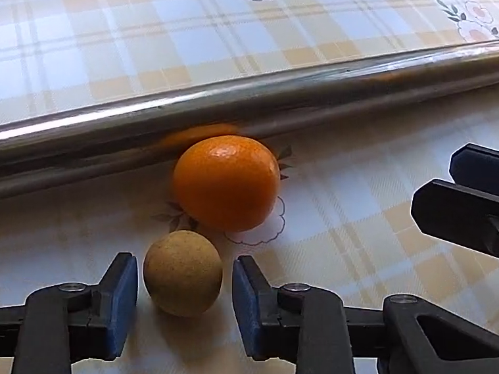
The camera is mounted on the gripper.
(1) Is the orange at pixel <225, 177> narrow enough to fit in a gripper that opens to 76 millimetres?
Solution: yes
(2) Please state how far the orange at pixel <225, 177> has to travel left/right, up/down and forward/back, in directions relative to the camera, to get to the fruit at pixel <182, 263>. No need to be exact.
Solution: left by 15 millimetres, down by 25 millimetres, back by 22 millimetres
